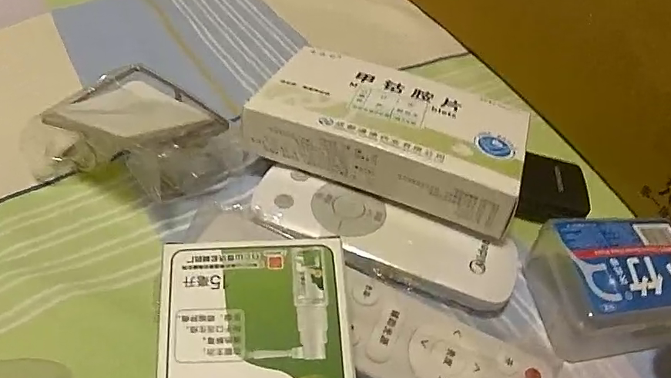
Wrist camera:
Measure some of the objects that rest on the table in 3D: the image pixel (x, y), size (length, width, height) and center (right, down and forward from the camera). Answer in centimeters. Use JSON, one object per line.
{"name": "clear plastic packaging", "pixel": [172, 144], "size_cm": [10.5, 6.1, 3.8], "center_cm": [-9.6, -3.0, 24.0]}

